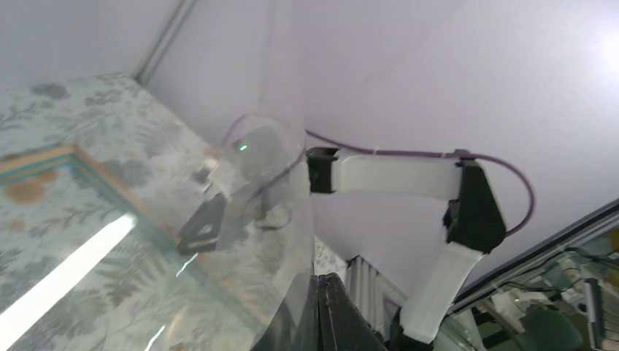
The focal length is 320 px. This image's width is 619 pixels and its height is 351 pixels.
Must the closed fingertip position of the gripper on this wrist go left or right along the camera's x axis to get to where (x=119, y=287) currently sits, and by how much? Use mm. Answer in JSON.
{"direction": "left", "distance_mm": 250}

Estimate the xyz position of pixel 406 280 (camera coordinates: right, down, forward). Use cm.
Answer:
(27.4, 30.3, 90.4)

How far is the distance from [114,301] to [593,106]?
2.976ft

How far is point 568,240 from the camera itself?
719mm

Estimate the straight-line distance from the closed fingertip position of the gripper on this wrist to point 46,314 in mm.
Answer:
393

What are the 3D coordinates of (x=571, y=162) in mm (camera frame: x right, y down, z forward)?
(575, -26, 690)

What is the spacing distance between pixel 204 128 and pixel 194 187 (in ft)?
0.725

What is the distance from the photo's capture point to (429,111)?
2.292 feet

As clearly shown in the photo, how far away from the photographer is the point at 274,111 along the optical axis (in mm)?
751

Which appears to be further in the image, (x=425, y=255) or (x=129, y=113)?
(x=425, y=255)

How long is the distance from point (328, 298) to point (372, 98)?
67.9 cm

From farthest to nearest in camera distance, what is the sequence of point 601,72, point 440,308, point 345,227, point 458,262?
point 345,227
point 601,72
point 440,308
point 458,262

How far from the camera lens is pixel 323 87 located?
28.11 inches

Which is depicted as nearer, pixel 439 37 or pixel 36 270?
pixel 36 270

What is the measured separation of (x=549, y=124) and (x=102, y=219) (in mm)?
854

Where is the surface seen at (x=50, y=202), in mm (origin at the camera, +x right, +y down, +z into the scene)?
(-347, 37, 417)

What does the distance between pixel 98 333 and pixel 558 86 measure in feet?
2.863

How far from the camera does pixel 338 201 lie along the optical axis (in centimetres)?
82.1

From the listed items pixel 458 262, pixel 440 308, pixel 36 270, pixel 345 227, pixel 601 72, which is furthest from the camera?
pixel 345 227

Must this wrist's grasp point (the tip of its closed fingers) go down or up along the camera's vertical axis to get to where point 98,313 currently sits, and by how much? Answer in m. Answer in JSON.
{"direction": "down", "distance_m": 0.130}

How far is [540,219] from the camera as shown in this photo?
0.760 m

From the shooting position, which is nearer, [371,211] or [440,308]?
[440,308]

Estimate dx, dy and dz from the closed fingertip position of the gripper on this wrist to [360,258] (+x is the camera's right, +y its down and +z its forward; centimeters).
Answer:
(13.9, 20.1, 79.3)

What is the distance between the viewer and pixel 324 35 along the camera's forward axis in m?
0.669

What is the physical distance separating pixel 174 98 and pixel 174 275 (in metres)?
0.481

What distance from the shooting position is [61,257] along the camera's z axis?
383mm

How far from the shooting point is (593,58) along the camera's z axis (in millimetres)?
603
